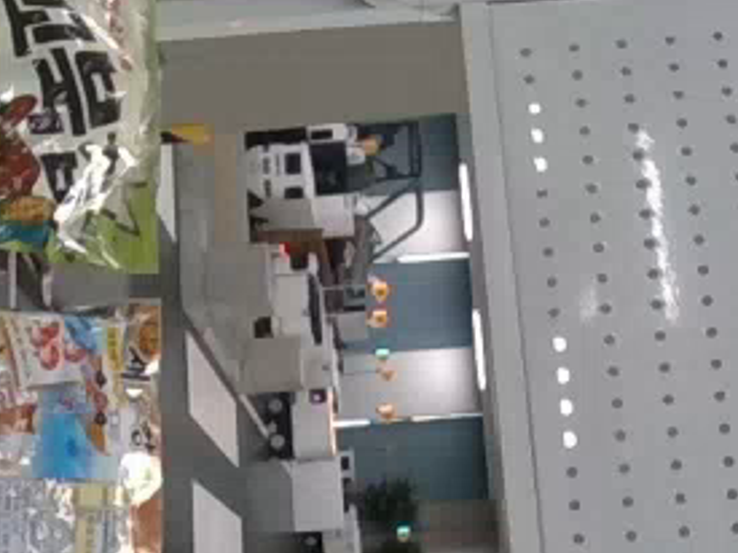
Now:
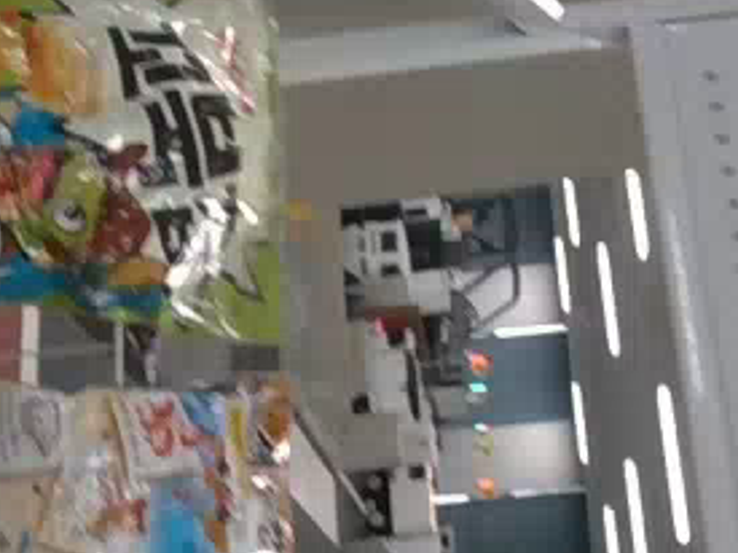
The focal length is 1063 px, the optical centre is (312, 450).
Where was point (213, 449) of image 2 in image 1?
[92, 364]
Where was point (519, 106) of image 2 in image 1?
[415, 38]
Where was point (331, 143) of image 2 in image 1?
[231, 68]
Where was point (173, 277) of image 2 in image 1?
[59, 214]
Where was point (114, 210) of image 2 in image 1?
[6, 154]
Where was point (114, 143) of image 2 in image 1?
[6, 95]
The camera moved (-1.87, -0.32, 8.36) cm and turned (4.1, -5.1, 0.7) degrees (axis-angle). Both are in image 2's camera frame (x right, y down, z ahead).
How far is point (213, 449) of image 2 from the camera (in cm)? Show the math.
In image 1: (92, 364)
Lens distortion: small
Without the rotation = (92, 364) rotated by (-4.1, 5.1, -0.7) degrees = (189, 443)
Disparity in x = 189 − 213 = -24 px
Pixels from centre = 189 − 312 = -123 px
Depth = (focal length × move right − pixels from centre × move ahead) ÷ disparity = (1063 × (-1.87) − (-123) × 8.36) ÷ (-24) = (-1987.81 − (-1028.28)) ÷ (-24) = -959.53 ÷ (-24) = 40.0 cm
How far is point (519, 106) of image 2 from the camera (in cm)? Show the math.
In image 1: (415, 38)
Lens distortion: small
Without the rotation = (415, 38) rotated by (-4.1, 5.1, -0.7) degrees = (503, 117)
Disparity in x = 503 − 519 = -16 px
Pixels from centre = 503 − 312 = 191 px
Depth = (focal length × move right − pixels from centre × move ahead) ÷ disparity = (1063 × (-1.87) − 191 × 8.36) ÷ (-16) = (-1987.81 − 1596.76) ÷ (-16) = -3584.57 ÷ (-16) = 224.0 cm
